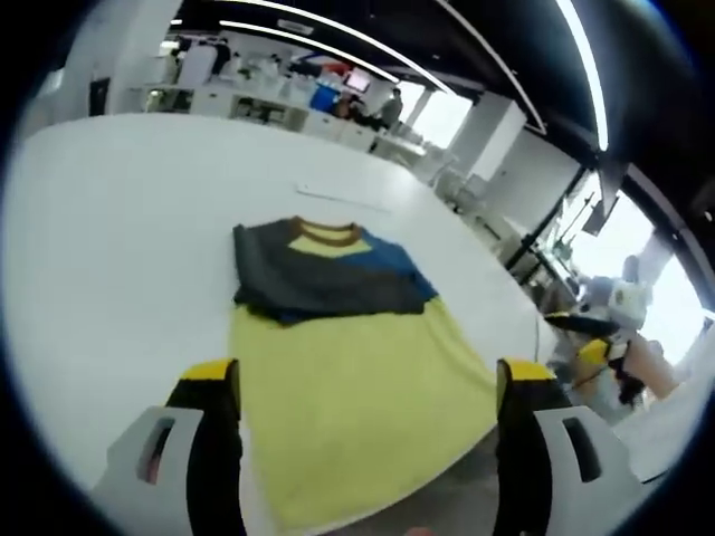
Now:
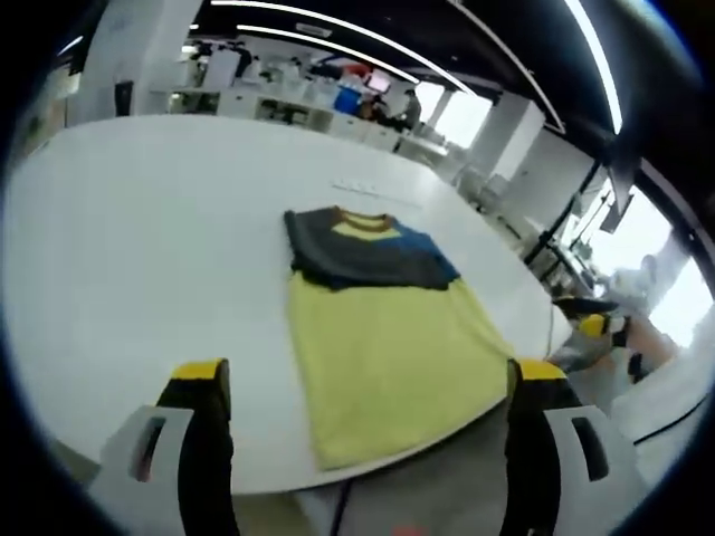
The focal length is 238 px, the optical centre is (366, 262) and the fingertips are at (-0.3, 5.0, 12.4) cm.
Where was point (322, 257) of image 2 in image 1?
[273, 283]
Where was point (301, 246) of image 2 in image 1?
[248, 270]
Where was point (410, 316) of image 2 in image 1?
[379, 351]
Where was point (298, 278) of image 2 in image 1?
[242, 313]
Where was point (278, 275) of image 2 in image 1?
[223, 304]
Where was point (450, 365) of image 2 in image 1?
[426, 406]
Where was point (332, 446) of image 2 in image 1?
[288, 509]
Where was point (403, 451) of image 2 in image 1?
[373, 508]
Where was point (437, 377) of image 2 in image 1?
[410, 423]
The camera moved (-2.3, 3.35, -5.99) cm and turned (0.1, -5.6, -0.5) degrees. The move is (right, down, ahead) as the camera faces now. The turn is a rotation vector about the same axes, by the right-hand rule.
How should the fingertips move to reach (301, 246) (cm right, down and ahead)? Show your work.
In image 1: (248, 270)
Lens distortion: too large to triangulate
Depth by eye ≈ 33.6 cm
Right of the camera ≈ -9.6 cm
Down from the camera ≈ -2.4 cm
From the fingertips = (right, down, depth) − fingertips = (-9.6, -2.4, 33.6) − (-0.3, 5.0, 12.4) = (-9.3, -7.4, 21.2) cm
Is that point where the fingertips would close? no
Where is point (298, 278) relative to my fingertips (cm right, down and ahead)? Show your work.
In image 1: (242, 313)
Lens distortion: too large to triangulate
Depth by eye ≈ 30.4 cm
Right of the camera ≈ -9.0 cm
Down from the camera ≈ 2.1 cm
From the fingertips = (right, down, depth) − fingertips = (-9.0, 2.1, 30.4) − (-0.3, 5.0, 12.4) = (-8.7, -2.9, 18.0) cm
Is that point where the fingertips would close? no
